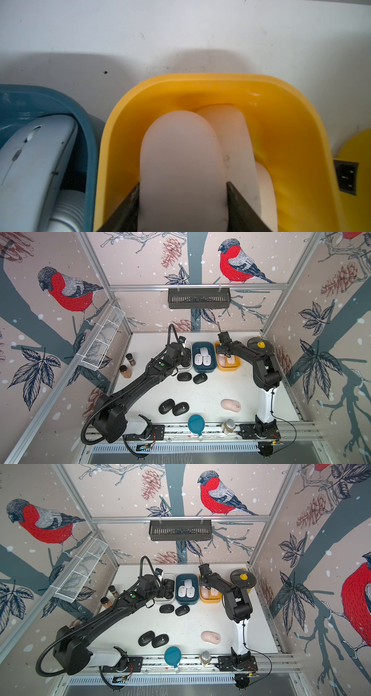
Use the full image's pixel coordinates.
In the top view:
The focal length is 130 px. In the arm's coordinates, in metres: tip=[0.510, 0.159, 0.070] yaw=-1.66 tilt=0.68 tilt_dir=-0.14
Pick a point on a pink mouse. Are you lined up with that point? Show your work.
Pink mouse: at (180, 152)
Where the gripper would land if lowered straight down: (185, 188)
Offset right in the picture ≈ -0.003 m
Offset up in the picture ≈ 0.025 m
Picture right, in the arm's axes = (cos(yaw), sin(yaw)) = (cos(-1.66), sin(-1.66)) = (-0.089, -0.996)
Picture up, in the arm's axes = (-sin(yaw), cos(yaw)) = (0.996, -0.089)
Move = offset right × picture right + offset up × picture up = -0.003 × (-0.089, -0.996) + 0.025 × (0.996, -0.089) = (0.025, 0.001) m
Target = tip + move = (0.510, 0.159) + (0.025, 0.001) = (0.535, 0.160) m
Distance to move = √(0.025² + 0.001²) = 0.025 m
Lined up (within 0.02 m)? 0.025 ≥ 0.02, so no
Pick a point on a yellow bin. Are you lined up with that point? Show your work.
Yellow bin: at (301, 120)
Where the gripper would land if lowered straight down: (185, 188)
Offset right in the picture ≈ 0.097 m
Offset up in the picture ≈ 0.049 m
Picture right, in the arm's axes = (cos(yaw), sin(yaw)) = (cos(-1.66), sin(-1.66)) = (-0.089, -0.996)
Picture up, in the arm's axes = (-sin(yaw), cos(yaw)) = (0.996, -0.089)
Move = offset right × picture right + offset up × picture up = 0.097 × (-0.089, -0.996) + 0.049 × (0.996, -0.089) = (0.040, -0.101) m
Target = tip + move = (0.510, 0.159) + (0.040, -0.101) = (0.550, 0.058) m
Distance to move = √(0.040² + (-0.101)²) = 0.109 m
Lined up (within 0.02 m)? 0.109 ≥ 0.02, so no
